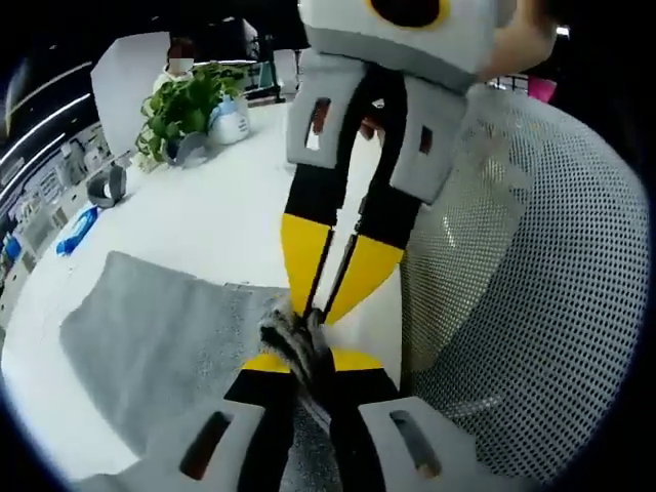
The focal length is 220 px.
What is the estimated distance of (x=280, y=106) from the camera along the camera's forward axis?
4.064ft

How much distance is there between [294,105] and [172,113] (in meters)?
0.62

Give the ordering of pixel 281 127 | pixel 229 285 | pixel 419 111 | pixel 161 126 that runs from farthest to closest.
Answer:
1. pixel 281 127
2. pixel 161 126
3. pixel 229 285
4. pixel 419 111

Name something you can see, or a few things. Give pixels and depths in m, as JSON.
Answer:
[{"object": "white counter", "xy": [205, 205], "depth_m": 0.305}, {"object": "grey towel", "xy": [154, 338], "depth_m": 0.143}]

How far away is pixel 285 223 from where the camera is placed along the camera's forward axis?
3.64 inches

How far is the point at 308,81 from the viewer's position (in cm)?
8.1

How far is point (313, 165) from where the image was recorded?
8.8 centimetres

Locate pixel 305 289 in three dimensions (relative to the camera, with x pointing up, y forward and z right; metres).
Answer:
(-0.019, 0.098, -0.007)

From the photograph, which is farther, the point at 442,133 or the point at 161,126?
the point at 161,126

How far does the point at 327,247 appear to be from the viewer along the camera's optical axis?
0.10m

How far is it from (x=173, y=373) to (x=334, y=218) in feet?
0.56

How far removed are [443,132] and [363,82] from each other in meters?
0.04

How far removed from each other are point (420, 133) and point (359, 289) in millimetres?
76

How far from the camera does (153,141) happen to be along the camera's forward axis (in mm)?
449

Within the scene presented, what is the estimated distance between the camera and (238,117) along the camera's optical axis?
533 mm

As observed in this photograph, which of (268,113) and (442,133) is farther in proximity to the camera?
(268,113)

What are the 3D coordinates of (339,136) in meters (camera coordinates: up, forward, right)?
(0.049, 0.085, 0.008)

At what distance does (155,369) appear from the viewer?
0.12 metres
